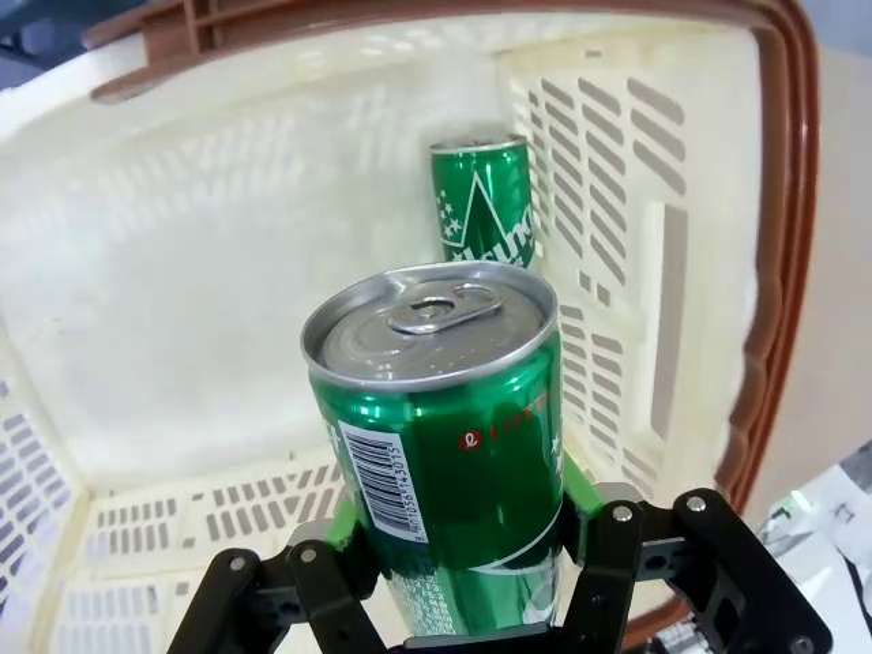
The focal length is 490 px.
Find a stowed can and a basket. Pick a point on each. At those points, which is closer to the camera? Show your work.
Stowed can: at (433, 360), depth ≈ 9.5 cm
Basket: at (185, 217), depth ≈ 25.0 cm
Compare the depths: 9.5 < 25.0
Closer to the camera: stowed can
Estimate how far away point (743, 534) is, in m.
0.09
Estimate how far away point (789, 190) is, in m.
0.10
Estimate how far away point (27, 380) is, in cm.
26.2
